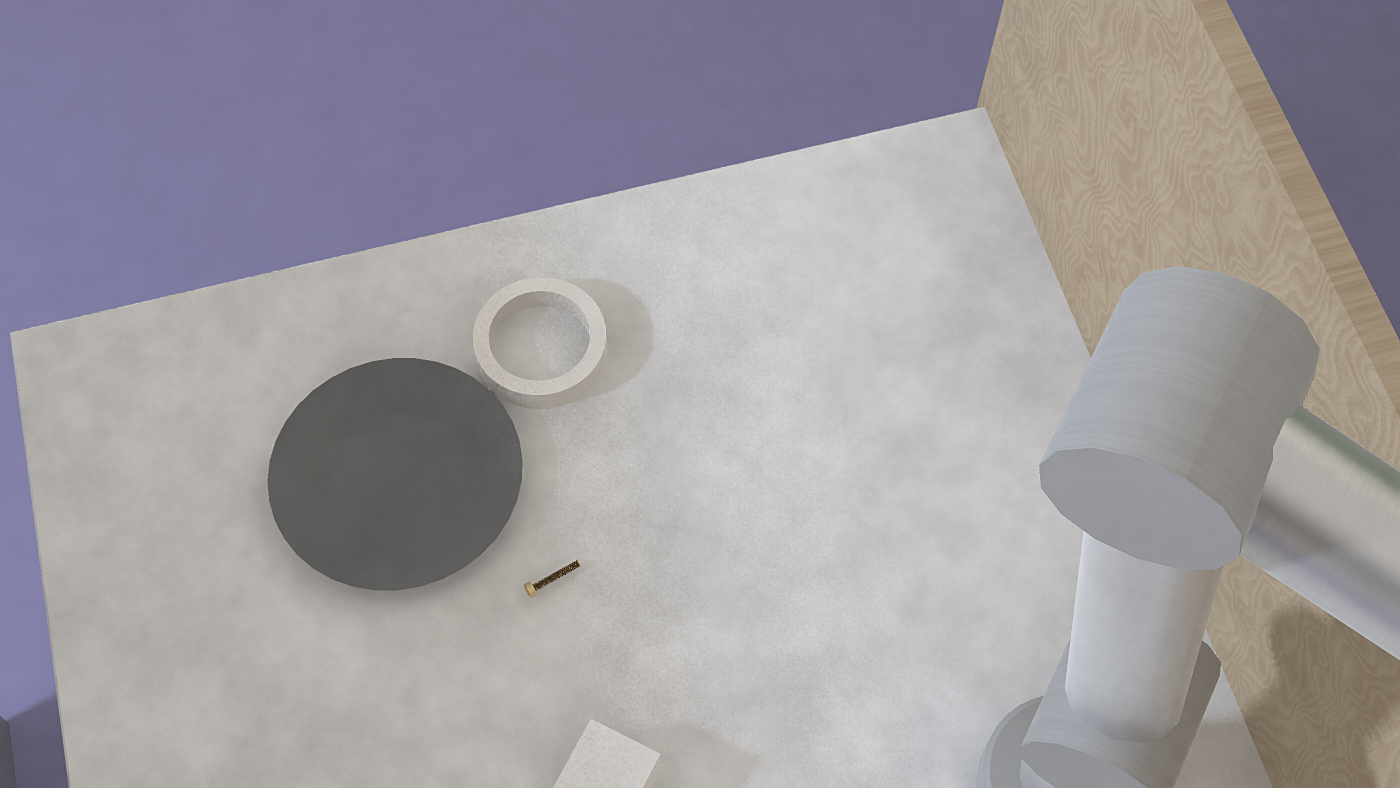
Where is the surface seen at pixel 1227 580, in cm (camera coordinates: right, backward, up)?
(35.6, -121.6, -12.6)

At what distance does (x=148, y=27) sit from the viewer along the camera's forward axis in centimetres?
254.4

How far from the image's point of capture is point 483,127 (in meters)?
2.476

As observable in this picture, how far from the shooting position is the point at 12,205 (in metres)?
2.412

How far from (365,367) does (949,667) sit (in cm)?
48.0

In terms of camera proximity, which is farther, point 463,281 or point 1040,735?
point 463,281

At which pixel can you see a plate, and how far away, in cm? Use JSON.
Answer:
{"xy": [395, 474], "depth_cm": 131.7}

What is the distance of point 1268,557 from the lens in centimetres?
74.8

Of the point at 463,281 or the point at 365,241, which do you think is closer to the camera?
the point at 463,281

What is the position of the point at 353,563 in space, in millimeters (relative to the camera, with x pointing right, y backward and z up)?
(-246, -1277, -120)

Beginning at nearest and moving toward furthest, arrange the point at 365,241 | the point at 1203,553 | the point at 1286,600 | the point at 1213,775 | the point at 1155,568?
the point at 1203,553 < the point at 1155,568 < the point at 1286,600 < the point at 1213,775 < the point at 365,241

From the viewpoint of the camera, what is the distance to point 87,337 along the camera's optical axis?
4.489ft

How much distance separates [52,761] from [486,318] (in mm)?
1055

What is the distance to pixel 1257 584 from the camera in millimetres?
1169

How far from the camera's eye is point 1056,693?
3.409 ft

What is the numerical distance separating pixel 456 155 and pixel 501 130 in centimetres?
7.2

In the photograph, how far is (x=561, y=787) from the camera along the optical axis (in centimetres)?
117.6

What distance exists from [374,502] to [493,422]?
10.4 cm
